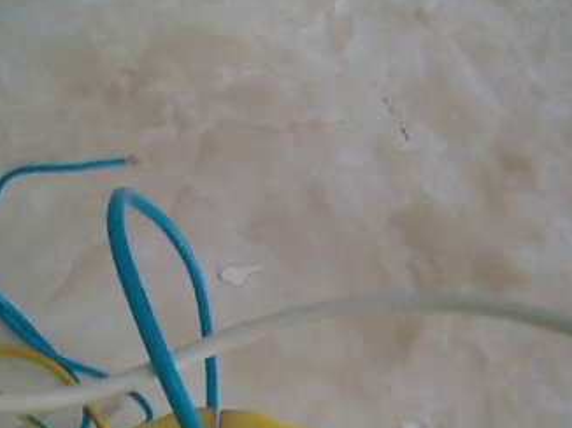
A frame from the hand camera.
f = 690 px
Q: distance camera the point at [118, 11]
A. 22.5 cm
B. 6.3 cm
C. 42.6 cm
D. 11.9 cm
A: A
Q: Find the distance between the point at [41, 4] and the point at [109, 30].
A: 2.3 cm
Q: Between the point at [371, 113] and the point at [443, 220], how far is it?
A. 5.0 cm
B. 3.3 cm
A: A
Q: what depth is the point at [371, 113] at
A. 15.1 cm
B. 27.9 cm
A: B
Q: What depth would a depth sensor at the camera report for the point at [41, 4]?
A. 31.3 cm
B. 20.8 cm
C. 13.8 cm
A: B
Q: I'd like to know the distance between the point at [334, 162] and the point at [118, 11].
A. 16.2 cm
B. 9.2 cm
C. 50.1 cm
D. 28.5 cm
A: B
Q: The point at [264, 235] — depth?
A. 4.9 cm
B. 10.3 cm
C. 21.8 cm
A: C
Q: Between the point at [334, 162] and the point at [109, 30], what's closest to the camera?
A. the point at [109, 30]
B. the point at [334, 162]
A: A
